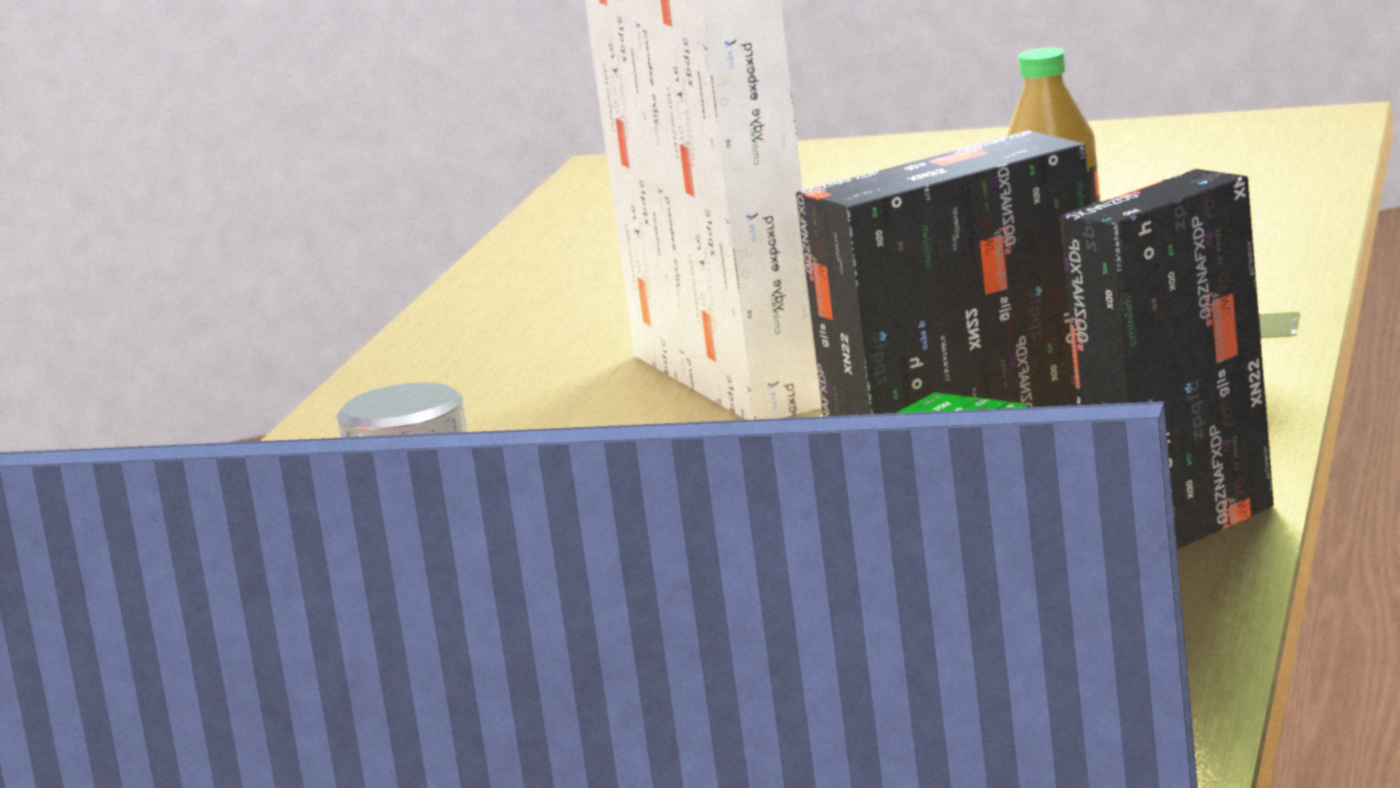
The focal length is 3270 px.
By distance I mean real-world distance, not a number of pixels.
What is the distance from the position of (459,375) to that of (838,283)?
19.20 inches

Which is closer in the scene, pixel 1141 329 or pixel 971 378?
pixel 1141 329

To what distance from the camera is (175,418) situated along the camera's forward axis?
16.712ft

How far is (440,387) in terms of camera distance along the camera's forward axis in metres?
1.92

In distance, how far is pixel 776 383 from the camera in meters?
2.13

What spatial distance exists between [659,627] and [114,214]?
12.655ft

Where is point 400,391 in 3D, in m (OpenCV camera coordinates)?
(-0.176, -0.001, 1.919)

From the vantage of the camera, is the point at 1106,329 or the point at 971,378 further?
the point at 971,378

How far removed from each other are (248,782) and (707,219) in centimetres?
87.3

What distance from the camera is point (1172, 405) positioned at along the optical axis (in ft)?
5.91

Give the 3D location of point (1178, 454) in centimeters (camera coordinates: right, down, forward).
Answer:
(26.4, 3.3, 180.9)

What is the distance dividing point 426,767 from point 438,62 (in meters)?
3.84

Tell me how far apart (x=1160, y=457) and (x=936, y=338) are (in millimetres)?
755

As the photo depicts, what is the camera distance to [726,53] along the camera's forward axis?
6.766 feet

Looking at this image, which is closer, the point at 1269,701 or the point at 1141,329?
the point at 1269,701

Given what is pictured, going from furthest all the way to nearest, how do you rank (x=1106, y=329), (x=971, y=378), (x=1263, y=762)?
(x=971, y=378) → (x=1106, y=329) → (x=1263, y=762)

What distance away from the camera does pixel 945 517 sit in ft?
3.95

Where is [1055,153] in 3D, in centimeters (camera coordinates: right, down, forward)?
(21.1, -14.3, 194.5)

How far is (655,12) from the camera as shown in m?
2.12

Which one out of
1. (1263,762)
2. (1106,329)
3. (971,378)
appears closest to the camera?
(1263,762)

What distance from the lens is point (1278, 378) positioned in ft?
6.85

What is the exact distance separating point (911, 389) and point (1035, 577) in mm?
728

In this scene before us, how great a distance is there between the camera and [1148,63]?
5.38 metres
